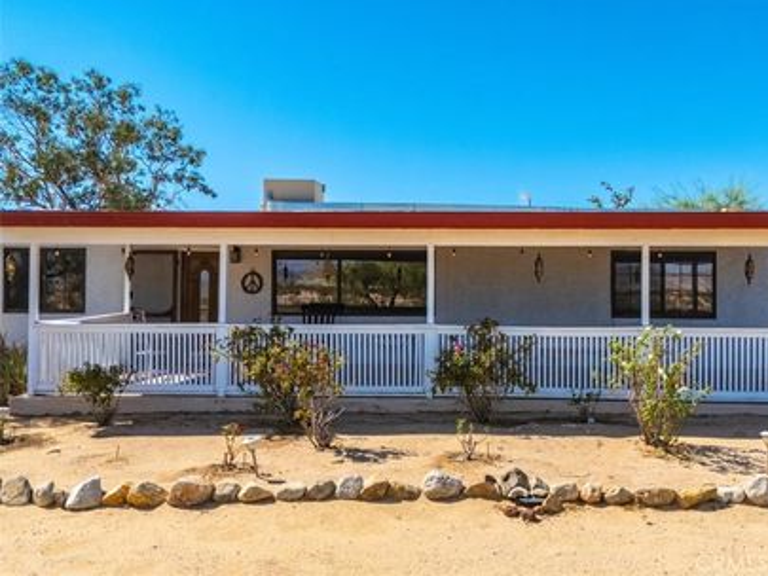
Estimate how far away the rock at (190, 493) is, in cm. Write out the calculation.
Endpoints: (167, 493), (213, 494)
Actual size ≈ 37.8 cm
Apparent size = √((213 - 167)² + (494 - 493)²) = 46 px
Focal length ≈ 650 px
Depth = focal length · actual size / apparent size = 650 · 37.8 / 46 = 534.1 cm
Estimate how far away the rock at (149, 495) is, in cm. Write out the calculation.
Endpoints: (127, 495), (166, 495)
Actual size ≈ 32.8 cm
Apparent size = 166 - 127 = 39 px
Depth = focal length · actual size / apparent size = 650 · 32.8 / 39 = 546.7 cm
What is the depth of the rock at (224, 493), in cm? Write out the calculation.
Endpoints: (213, 491), (239, 491)
Actual size ≈ 22.1 cm
Apparent size = 239 - 213 = 26 px
Depth = focal length · actual size / apparent size = 650 · 22.1 / 26 = 552.5 cm
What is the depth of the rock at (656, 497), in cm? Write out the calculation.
Endpoints: (635, 497), (677, 497)
Actual size ≈ 34.6 cm
Apparent size = 677 - 635 = 42 px
Depth = focal length · actual size / apparent size = 650 · 34.6 / 42 = 535.5 cm
